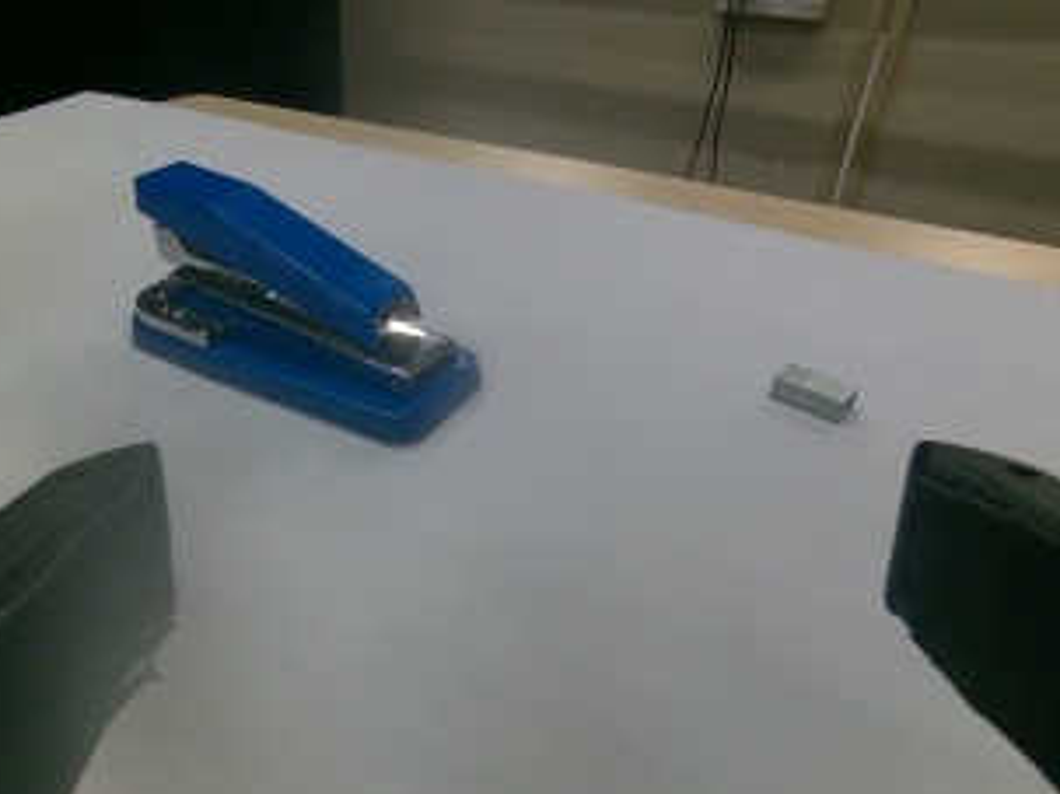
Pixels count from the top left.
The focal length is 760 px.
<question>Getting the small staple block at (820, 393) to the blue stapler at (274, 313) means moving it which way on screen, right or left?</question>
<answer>left</answer>
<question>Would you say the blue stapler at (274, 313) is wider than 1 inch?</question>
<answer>Yes.</answer>
